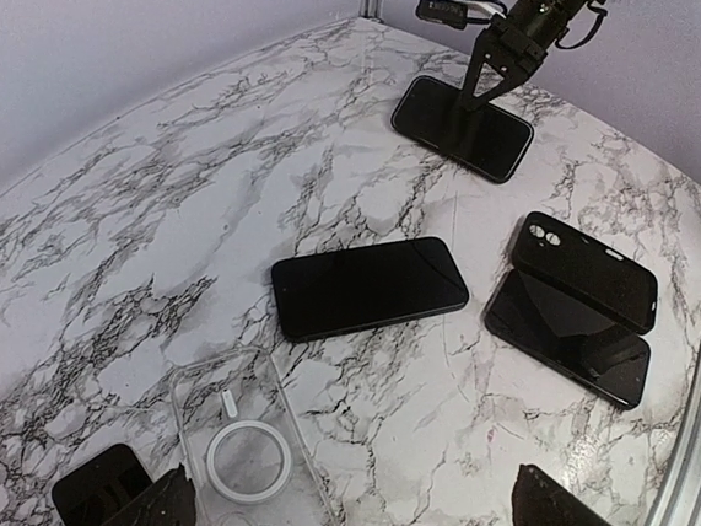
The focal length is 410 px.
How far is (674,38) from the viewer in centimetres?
42.1

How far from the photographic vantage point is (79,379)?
26.1 centimetres

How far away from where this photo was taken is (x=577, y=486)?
0.748 feet

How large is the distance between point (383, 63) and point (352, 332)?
0.448m

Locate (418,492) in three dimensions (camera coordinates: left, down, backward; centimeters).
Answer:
(-4.3, 14.3, -23.0)

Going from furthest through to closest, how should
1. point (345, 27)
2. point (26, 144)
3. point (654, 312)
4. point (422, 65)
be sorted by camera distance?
1. point (345, 27)
2. point (422, 65)
3. point (26, 144)
4. point (654, 312)

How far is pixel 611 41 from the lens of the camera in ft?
1.620

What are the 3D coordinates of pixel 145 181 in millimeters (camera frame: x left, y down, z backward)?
(215, -88, -396)

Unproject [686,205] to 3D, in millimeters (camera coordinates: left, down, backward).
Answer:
(-446, -81, -422)

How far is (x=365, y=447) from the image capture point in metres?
0.247

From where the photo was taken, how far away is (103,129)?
18.07 inches

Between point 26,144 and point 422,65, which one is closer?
point 26,144

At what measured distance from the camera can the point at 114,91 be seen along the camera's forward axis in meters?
0.474

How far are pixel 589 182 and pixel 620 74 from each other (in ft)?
0.872

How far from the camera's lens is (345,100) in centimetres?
49.7

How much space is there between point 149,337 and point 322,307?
13.6cm

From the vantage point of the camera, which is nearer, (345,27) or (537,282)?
(537,282)

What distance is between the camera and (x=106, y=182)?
394 mm

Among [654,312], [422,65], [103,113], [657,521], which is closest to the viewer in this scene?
[657,521]

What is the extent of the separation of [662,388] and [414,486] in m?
0.231

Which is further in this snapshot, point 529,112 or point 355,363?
point 529,112

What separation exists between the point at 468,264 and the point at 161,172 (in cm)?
32.1

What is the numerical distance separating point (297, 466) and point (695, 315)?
399mm
